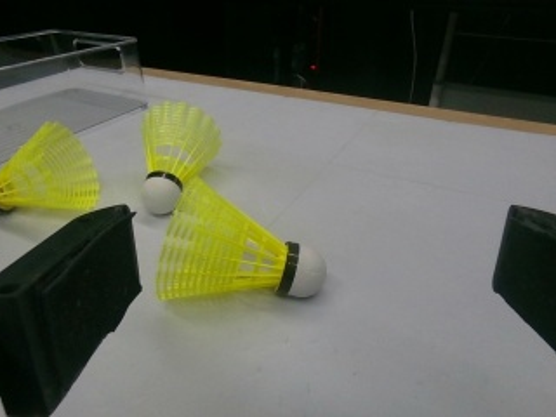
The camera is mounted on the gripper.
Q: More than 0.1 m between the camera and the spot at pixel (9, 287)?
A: Nope.
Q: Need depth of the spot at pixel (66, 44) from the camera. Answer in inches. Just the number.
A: 18.5
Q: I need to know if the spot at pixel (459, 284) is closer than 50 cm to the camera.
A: Yep.
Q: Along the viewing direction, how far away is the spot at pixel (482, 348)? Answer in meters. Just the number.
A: 0.174
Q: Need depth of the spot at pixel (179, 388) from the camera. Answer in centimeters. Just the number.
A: 16.0
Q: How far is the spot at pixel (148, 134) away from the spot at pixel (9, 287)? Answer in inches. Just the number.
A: 9.6
